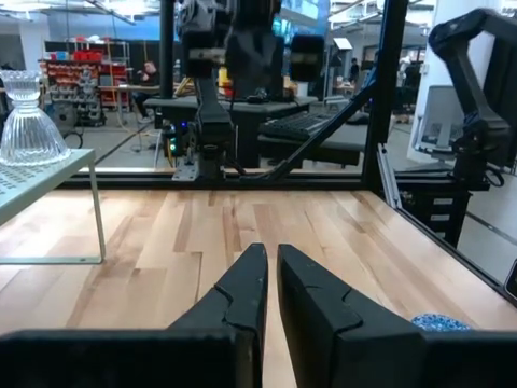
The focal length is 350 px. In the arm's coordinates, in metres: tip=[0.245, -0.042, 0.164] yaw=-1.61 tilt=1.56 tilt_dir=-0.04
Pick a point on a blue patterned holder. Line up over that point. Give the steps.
Blue patterned holder: at (433, 322)
Spot straight below the gripper: below the picture
Gap right in the picture ≈ 0.154 m
Gap up in the picture ≈ 0.140 m
Picture right, in the arm's axes = (cos(yaw), sin(yaw)) = (cos(-1.61), sin(-1.61)) = (-0.039, -0.999)
Picture up, in the arm's axes = (-sin(yaw), cos(yaw)) = (0.999, -0.039)
Move = gap right * picture right + gap up * picture up = 0.154 * (-0.039, -0.999) + 0.140 * (0.999, -0.039) = (0.134, -0.159) m
Target = tip + move = (0.245, -0.042) + (0.134, -0.159) = (0.379, -0.201) m
Length of the move = sqrt(0.134^2 + (-0.159)^2) = 0.208 m
Already lined up (within 0.02 m)? 0.208 >= 0.02, so no
